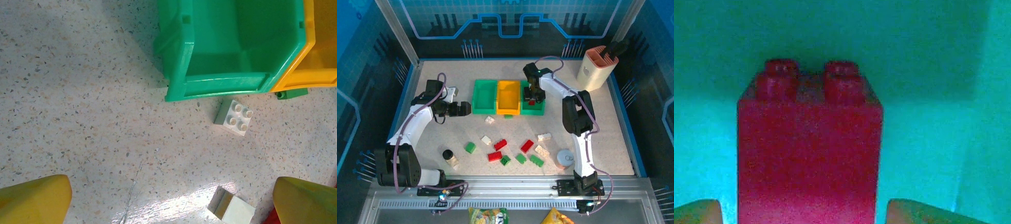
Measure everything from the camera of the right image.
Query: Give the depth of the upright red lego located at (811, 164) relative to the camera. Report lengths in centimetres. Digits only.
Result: 9
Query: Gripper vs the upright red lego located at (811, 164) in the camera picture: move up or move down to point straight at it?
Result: up
